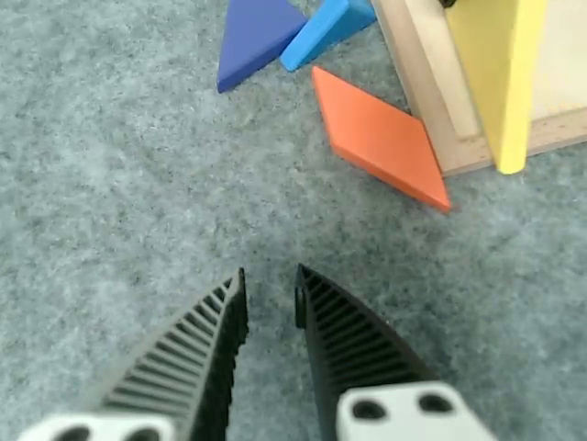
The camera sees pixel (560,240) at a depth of 151 mm.
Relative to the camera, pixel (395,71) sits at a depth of 173 mm.
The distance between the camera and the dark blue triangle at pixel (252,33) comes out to 171 mm.
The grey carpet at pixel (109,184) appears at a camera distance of 166 mm.
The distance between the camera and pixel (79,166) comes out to 168 mm.
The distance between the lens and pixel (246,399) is 139 mm.
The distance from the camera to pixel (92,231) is 162 mm.
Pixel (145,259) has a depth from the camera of 158 mm.
